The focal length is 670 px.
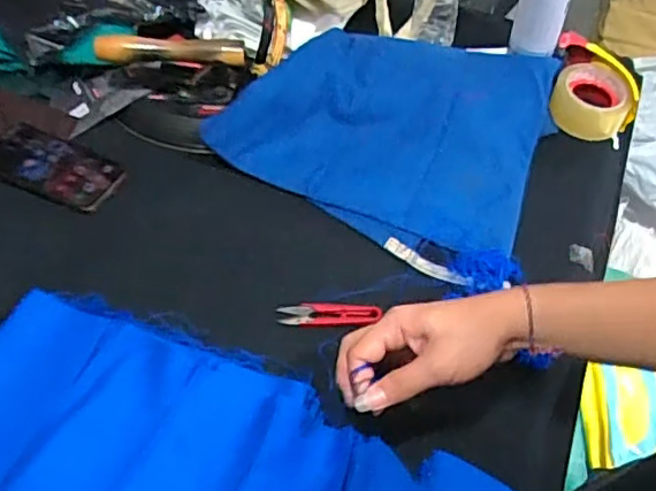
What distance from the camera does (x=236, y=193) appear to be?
2.571 feet

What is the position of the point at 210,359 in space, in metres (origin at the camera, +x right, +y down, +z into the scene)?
(-0.102, 0.098, 0.609)

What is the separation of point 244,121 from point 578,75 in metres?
0.44

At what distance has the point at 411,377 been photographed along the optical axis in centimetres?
50.6

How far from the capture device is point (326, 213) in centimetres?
76.4

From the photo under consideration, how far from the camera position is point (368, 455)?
57.2 centimetres

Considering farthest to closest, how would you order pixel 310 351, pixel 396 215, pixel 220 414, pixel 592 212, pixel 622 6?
pixel 622 6 → pixel 592 212 → pixel 396 215 → pixel 310 351 → pixel 220 414

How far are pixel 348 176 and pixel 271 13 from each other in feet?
0.71

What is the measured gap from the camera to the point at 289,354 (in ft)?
2.18

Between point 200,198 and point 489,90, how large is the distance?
1.264 ft

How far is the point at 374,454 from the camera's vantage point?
0.57 m

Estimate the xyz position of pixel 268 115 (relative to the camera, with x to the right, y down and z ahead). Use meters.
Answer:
(-0.068, -0.155, 0.791)

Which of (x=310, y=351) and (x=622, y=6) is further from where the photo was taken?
(x=622, y=6)

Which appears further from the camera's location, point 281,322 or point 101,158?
point 101,158

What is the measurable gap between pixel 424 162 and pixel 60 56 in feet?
1.54

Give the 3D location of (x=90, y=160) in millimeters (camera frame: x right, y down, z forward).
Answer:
(-277, -103, 807)

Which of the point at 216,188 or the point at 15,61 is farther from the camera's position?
the point at 15,61

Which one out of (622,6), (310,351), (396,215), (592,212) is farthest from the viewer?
(622,6)

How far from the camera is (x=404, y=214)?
752mm

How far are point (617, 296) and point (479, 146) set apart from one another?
1.169 ft

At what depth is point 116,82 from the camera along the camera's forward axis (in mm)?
856

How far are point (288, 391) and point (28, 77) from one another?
0.58 m

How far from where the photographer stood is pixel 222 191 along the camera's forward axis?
78.5cm
